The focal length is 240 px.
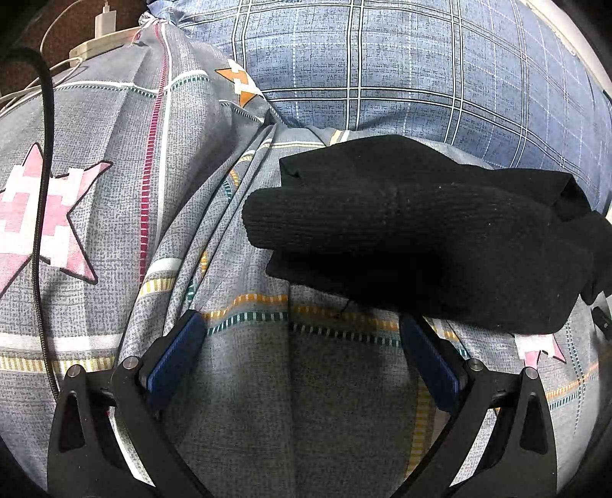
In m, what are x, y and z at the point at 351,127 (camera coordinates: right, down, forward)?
(0.074, -0.190, 0.322)

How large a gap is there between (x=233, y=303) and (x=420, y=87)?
37.4cm

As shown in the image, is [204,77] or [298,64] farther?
[298,64]

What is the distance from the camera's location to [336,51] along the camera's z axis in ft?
0.796

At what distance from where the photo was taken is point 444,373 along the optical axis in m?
0.068

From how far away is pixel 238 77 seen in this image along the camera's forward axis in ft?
0.797

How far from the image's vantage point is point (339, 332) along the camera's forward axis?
110mm

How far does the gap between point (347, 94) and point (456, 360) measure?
13.63 inches

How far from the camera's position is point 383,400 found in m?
0.087

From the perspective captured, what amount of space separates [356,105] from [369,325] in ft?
1.037

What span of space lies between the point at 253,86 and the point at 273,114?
5.3 cm

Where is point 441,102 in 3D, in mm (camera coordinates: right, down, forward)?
(216, -232, 265)

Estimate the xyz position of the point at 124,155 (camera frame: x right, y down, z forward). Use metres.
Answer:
(-0.108, -0.058, 0.103)

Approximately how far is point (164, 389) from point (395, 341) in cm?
10.8

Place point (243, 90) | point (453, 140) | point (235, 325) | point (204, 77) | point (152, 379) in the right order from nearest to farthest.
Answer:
point (152, 379) < point (235, 325) < point (204, 77) < point (243, 90) < point (453, 140)

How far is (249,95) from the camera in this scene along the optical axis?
0.842 ft

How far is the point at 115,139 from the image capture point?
0.328 ft

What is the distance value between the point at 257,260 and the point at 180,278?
0.147 feet

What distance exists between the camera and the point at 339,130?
0.295 meters

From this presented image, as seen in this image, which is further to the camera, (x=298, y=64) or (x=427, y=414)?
(x=298, y=64)

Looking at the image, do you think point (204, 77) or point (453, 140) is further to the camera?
point (453, 140)

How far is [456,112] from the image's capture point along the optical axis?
0.885 feet

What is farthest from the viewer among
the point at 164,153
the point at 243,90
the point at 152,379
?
the point at 243,90
